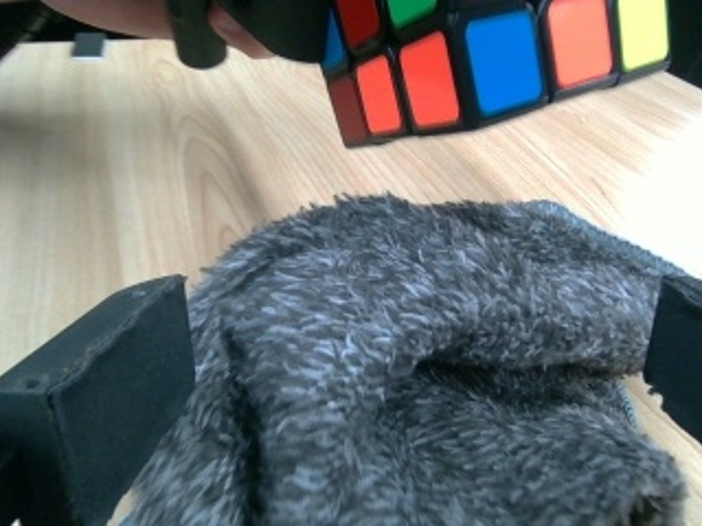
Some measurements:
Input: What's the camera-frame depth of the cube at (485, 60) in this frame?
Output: ~3.2 inches
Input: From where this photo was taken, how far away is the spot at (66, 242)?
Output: ~8.6 inches
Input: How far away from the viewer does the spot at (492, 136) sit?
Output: ~12.9 inches
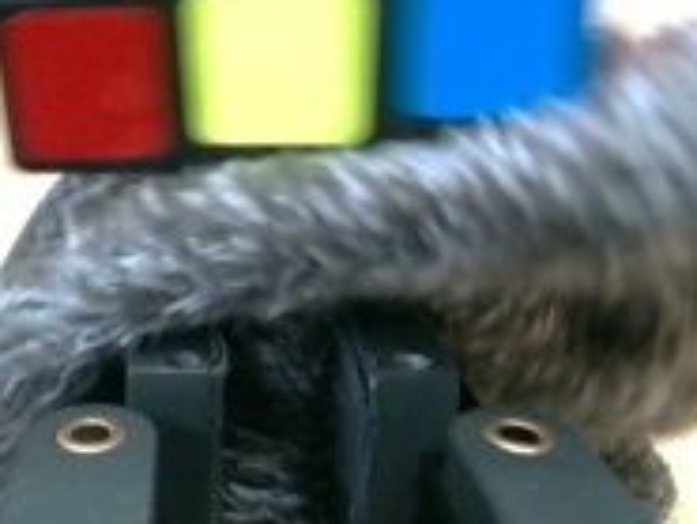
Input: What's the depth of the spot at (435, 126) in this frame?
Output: ~3.9 inches
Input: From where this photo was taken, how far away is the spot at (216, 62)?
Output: ~3.8 inches
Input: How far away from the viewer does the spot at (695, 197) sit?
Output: ~3.8 inches
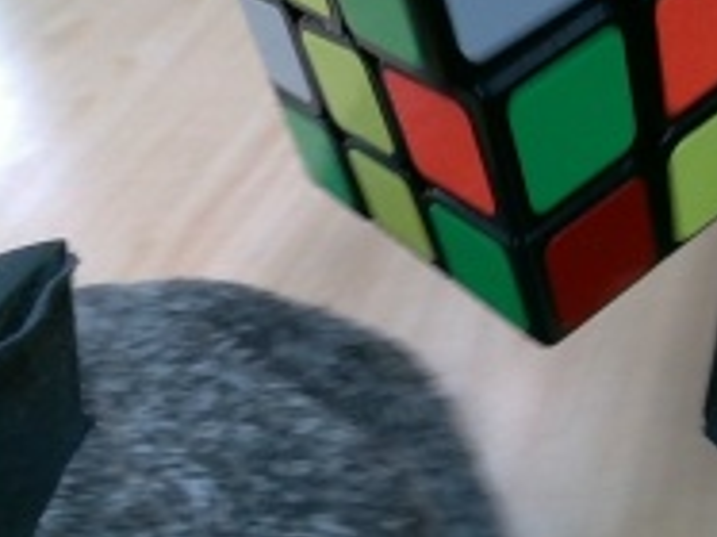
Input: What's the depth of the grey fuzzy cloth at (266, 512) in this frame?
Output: ~4.4 inches
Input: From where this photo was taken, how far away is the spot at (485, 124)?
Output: ~3.5 inches
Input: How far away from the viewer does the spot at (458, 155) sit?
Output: ~3.8 inches
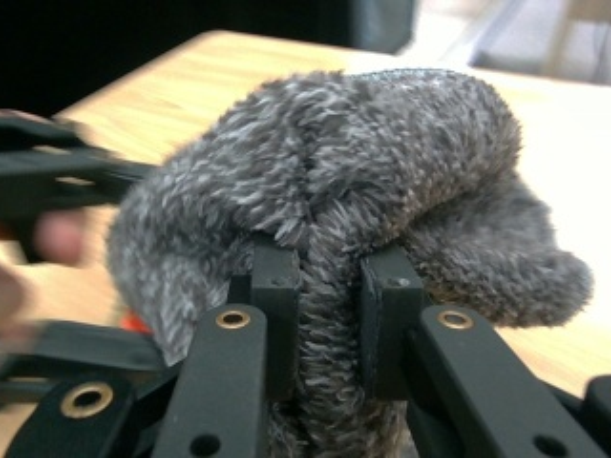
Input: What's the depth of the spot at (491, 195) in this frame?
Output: ~4.1 inches
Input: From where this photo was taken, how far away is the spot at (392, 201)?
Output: ~3.3 inches
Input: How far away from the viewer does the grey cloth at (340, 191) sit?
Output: ~3.4 inches
